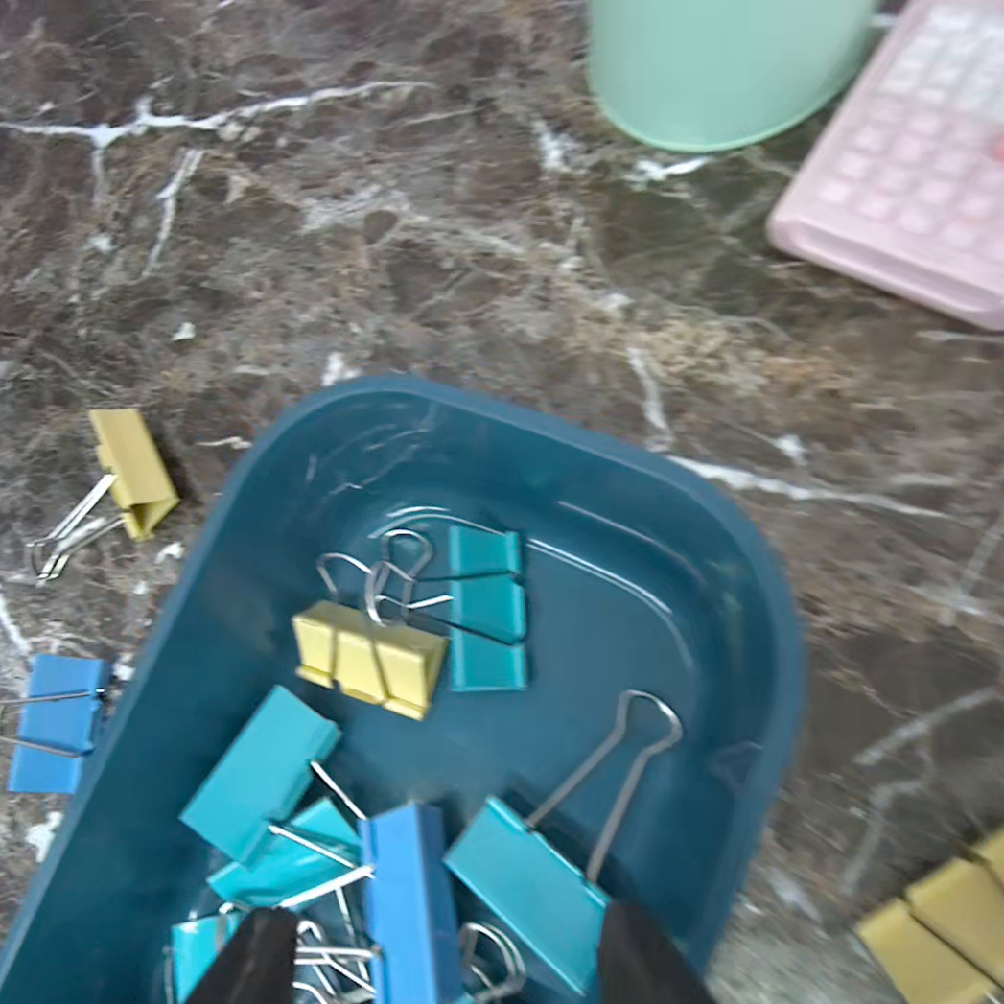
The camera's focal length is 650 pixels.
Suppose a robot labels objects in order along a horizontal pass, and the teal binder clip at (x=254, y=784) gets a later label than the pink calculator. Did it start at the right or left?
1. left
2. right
2
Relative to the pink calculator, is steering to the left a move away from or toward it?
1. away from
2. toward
1
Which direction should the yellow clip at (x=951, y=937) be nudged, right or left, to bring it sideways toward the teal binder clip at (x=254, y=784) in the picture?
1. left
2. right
1
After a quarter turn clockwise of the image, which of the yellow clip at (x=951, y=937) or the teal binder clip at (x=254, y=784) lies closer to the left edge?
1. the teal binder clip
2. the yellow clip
2
